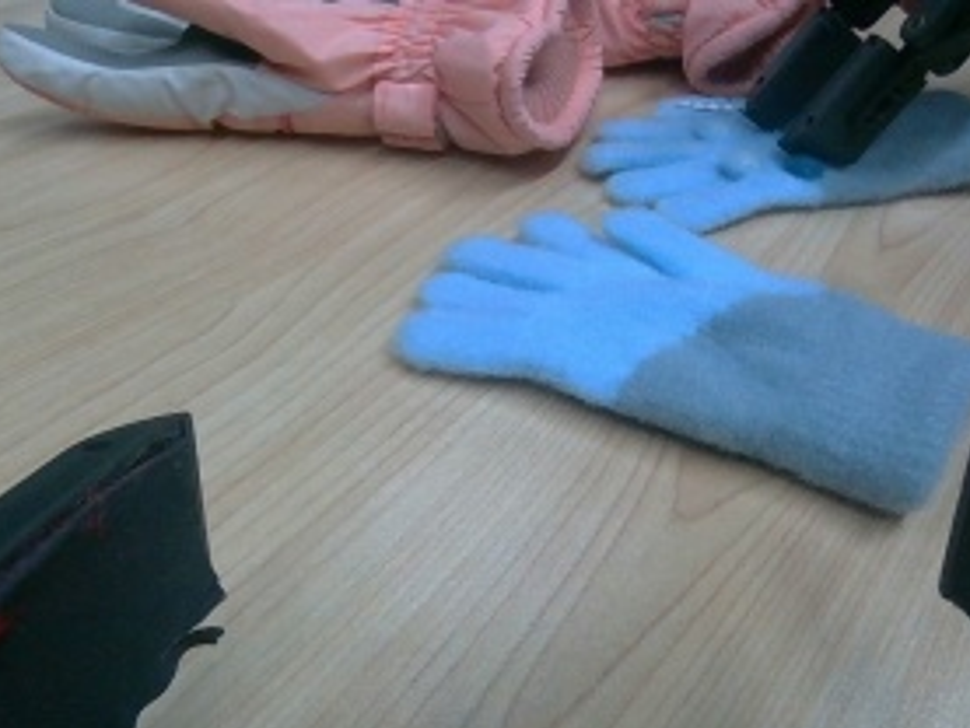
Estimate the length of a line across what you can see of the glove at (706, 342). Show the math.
Actual span ≈ 13.2 cm
Edge pixels: (442, 262), (964, 421)
Span in pixels = √((964 − 442)² + (421 − 262)²) = 546 px
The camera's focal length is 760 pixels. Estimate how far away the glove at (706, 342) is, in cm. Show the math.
Distance = focal length × actual span ÷ span in pixels = 760 × 13.2 ÷ 546 = 18.4 cm
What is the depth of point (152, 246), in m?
0.23
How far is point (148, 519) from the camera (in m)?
0.08
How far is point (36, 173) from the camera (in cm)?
26.2
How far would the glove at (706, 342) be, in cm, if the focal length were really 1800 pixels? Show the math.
Distance = focal length × actual span ÷ span in pixels = 1800 × 13.2 ÷ 546 = 43.5 cm
